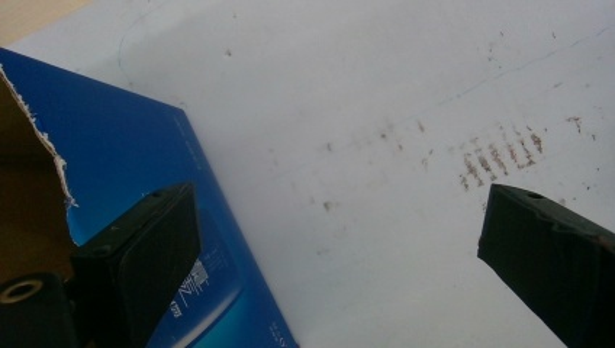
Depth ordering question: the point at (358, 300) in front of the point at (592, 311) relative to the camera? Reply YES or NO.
NO
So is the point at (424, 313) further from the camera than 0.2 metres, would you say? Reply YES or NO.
YES
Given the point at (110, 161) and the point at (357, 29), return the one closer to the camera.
Of the two, the point at (110, 161) and the point at (357, 29), the one nearest the camera is the point at (110, 161).
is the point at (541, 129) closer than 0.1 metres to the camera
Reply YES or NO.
NO
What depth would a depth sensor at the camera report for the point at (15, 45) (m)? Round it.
The point at (15, 45) is at a depth of 0.29 metres.
